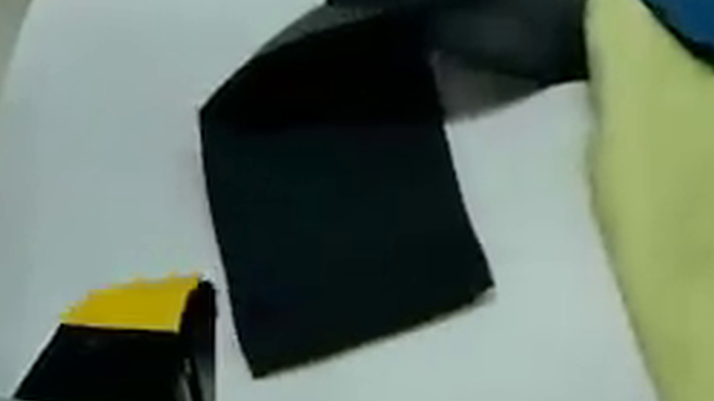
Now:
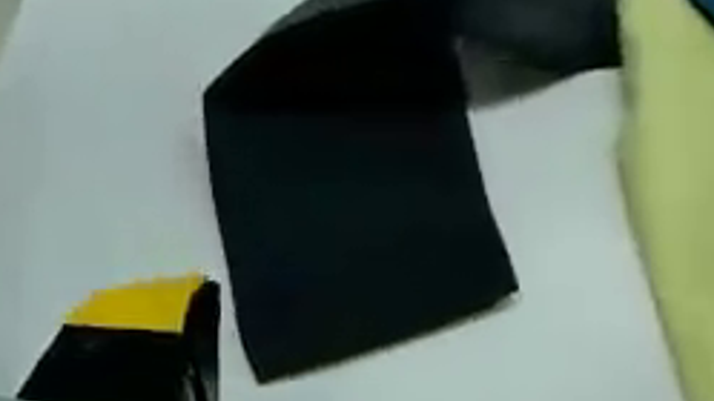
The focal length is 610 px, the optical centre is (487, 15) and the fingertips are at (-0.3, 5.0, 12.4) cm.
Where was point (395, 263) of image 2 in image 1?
[380, 266]
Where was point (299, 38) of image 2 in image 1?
[287, 58]
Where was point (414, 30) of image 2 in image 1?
[393, 48]
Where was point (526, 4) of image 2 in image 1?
[497, 21]
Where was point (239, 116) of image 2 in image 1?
[233, 132]
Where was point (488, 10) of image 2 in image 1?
[462, 27]
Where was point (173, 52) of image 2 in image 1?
[163, 73]
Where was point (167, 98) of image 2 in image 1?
[164, 118]
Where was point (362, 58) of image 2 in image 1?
[346, 76]
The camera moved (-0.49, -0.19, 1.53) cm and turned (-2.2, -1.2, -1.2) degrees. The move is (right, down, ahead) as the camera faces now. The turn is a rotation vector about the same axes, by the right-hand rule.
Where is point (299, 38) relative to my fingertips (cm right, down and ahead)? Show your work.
Same point in image 1: (287, 58)
Lens distortion: small
With the camera's turn undone = (287, 58) rotated by (2.2, 1.2, 1.2) degrees = (301, 30)
Shift in y = 30 - 38 = -8 px, too small to triangulate
Depth by eye ≈ 19.6 cm
Right of the camera ≈ -6.2 cm
Down from the camera ≈ 0.8 cm
Offset = (right, down, depth) - fingertips = (-6.2, 0.8, 19.6) - (-0.3, 5.0, 12.4) = (-5.9, -4.2, 7.2) cm
Between the fingers? no
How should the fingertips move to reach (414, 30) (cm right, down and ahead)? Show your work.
Same point in image 1: (393, 48)
Lens distortion: small
With the camera's turn undone = (393, 48) rotated by (2.2, 1.2, 1.2) degrees = (406, 23)
Shift in x = 406 - 414 = -8 px, too small to triangulate
Depth by eye ≈ 20.5 cm
Right of the camera = (x - centre x) × depth / focal length = (414 - 487) × 20.5 / 610 = -2.5 cm
Down from the camera = (y - centre y) × depth / focal length = (30 - 15) × 20.5 / 610 = 0.5 cm
Offset = (right, down, depth) - fingertips = (-2.5, 0.5, 20.5) - (-0.3, 5.0, 12.4) = (-2.2, -4.5, 8.1) cm
Between the fingers? no
